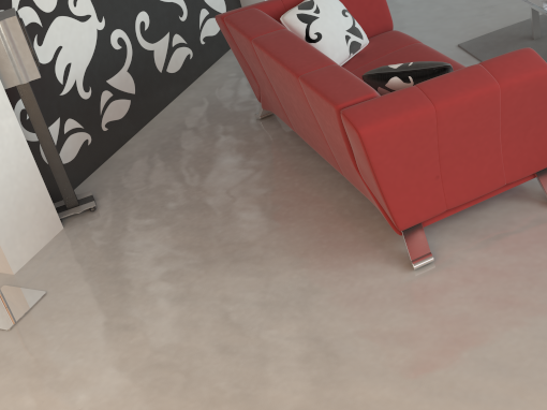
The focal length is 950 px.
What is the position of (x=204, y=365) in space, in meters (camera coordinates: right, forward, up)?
(-0.28, 3.82, -0.64)

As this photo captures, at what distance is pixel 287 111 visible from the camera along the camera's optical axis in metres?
4.80

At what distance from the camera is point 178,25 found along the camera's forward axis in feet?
20.0

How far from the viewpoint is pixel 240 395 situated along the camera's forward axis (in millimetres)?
3619

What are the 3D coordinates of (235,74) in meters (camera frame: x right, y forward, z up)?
(-0.25, 6.23, 0.85)

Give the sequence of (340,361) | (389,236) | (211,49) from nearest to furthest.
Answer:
1. (340,361)
2. (389,236)
3. (211,49)

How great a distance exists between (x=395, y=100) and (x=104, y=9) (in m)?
2.33

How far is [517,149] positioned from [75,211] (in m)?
2.33

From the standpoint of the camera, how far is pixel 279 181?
194 inches

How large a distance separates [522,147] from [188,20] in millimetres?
2804

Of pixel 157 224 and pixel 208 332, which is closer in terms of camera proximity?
pixel 208 332

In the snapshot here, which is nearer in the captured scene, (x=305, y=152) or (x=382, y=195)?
(x=382, y=195)

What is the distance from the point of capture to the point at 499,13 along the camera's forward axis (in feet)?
20.0

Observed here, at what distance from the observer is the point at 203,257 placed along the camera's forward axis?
14.7 feet

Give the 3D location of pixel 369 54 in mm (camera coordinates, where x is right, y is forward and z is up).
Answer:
(511, 5045, 800)

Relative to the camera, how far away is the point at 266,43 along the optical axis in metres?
4.56

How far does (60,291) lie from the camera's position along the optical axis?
453cm

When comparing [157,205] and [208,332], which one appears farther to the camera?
[157,205]

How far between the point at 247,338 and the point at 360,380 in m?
0.58

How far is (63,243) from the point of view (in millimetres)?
4904

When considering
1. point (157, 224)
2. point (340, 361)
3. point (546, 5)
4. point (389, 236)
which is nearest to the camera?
point (340, 361)

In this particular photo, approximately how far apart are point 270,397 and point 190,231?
1.35m

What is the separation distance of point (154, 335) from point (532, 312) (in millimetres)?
1574
